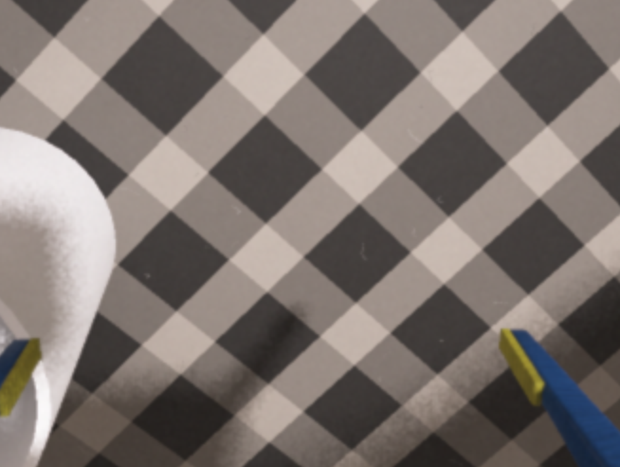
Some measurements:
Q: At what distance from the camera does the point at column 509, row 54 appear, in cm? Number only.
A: 24.2
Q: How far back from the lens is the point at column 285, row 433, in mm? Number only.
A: 301
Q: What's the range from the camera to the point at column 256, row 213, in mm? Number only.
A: 256
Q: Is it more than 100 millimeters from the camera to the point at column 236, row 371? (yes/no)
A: Yes.
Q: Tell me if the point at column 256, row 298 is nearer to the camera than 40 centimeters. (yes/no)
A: Yes.
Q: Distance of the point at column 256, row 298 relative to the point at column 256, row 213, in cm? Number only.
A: 3.8
